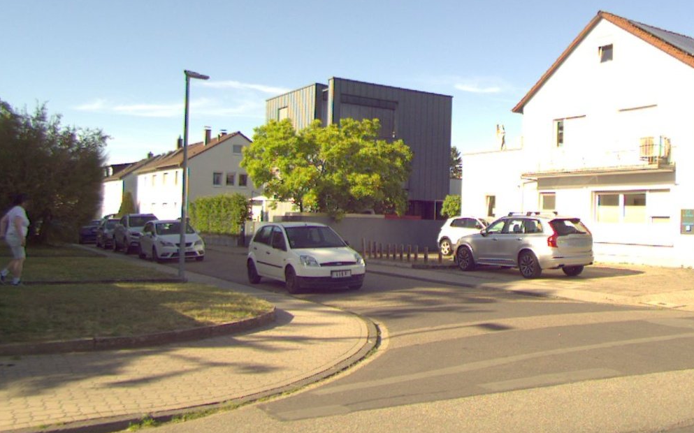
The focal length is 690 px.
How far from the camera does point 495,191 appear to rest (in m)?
29.7

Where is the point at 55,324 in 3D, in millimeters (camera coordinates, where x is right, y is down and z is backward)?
(-3265, 1170, -8205)

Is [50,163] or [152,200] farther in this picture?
[152,200]

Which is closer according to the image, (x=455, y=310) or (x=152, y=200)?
(x=455, y=310)

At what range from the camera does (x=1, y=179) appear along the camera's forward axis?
2497cm

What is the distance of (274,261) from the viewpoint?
15.5 metres

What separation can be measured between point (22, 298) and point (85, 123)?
18240 mm

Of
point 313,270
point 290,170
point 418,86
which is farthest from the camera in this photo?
point 418,86

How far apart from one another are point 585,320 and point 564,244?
28.0 ft

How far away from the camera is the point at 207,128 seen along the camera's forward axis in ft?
233

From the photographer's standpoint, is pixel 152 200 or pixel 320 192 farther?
pixel 152 200

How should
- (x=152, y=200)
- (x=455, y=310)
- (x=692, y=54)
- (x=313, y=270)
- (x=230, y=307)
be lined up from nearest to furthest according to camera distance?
(x=230, y=307) < (x=455, y=310) < (x=313, y=270) < (x=692, y=54) < (x=152, y=200)

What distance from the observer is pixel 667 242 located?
2203 centimetres

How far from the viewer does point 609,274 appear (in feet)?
60.2

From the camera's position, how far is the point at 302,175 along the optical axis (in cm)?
3044

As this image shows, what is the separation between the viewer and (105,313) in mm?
8750

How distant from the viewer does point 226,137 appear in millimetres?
66964

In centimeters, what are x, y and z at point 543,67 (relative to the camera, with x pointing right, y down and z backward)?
(792, -577, -2695)

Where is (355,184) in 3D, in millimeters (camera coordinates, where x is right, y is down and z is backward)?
(443, -1416, -31636)

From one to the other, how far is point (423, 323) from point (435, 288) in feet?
15.5

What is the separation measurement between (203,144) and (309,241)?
5245 centimetres

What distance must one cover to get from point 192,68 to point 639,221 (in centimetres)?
1587

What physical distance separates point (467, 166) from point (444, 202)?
9.78 metres
